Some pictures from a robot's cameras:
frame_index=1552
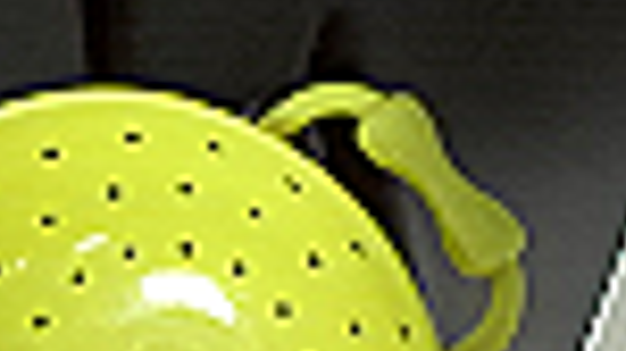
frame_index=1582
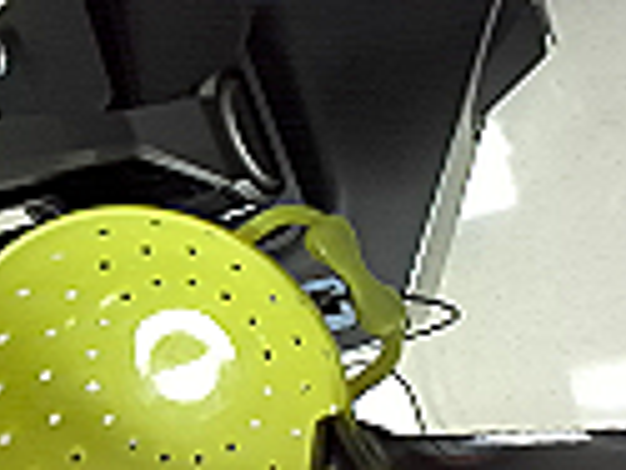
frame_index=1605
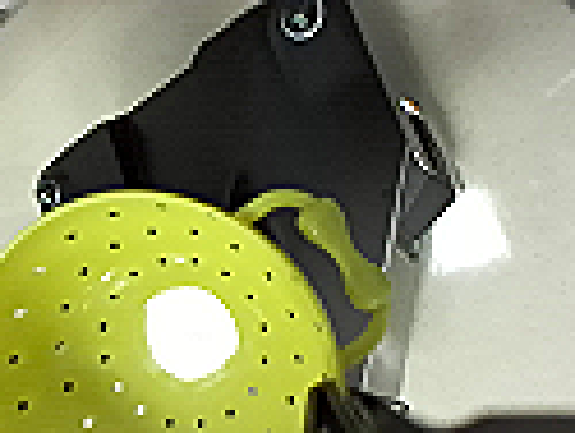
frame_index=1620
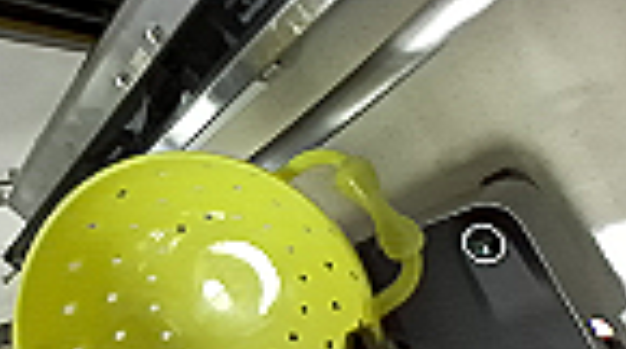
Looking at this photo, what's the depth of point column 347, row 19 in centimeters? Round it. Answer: 93
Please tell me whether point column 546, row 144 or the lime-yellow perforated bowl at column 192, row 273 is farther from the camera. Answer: point column 546, row 144
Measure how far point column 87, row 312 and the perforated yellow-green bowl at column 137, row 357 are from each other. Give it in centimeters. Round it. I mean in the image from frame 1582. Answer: 2
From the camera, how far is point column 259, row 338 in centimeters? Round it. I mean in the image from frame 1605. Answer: 15
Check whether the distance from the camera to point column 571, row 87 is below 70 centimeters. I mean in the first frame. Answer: Yes
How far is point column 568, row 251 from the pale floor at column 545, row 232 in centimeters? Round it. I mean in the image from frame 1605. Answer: 4
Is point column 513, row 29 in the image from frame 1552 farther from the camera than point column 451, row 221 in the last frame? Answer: No
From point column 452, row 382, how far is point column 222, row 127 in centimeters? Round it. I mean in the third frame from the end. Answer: 63
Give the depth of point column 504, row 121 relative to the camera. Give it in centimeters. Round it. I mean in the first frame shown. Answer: 41
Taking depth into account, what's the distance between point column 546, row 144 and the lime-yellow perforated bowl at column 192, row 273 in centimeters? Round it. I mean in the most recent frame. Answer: 75
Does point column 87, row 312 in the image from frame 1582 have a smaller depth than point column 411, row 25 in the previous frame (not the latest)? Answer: Yes
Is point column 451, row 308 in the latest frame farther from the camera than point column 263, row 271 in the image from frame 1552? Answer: Yes
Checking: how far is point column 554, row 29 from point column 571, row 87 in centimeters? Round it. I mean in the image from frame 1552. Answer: 3
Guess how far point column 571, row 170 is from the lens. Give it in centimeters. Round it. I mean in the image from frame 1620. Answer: 70
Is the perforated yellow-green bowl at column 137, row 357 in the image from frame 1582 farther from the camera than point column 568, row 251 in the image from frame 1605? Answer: No
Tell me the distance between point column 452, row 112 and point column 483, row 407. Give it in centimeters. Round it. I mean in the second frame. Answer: 59
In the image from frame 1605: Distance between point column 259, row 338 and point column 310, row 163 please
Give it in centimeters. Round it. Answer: 36
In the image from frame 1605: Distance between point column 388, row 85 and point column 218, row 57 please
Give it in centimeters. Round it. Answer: 22
